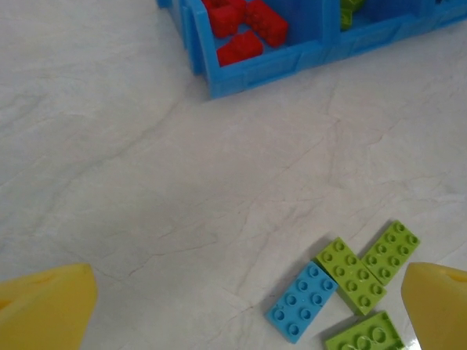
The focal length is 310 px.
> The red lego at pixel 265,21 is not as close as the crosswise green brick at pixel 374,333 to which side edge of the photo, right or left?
right
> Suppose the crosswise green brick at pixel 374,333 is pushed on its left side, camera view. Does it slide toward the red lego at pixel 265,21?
no
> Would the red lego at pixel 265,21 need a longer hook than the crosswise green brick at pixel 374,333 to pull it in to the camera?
yes
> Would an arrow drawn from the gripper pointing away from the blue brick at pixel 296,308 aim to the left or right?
left
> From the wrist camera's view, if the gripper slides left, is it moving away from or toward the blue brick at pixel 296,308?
away from
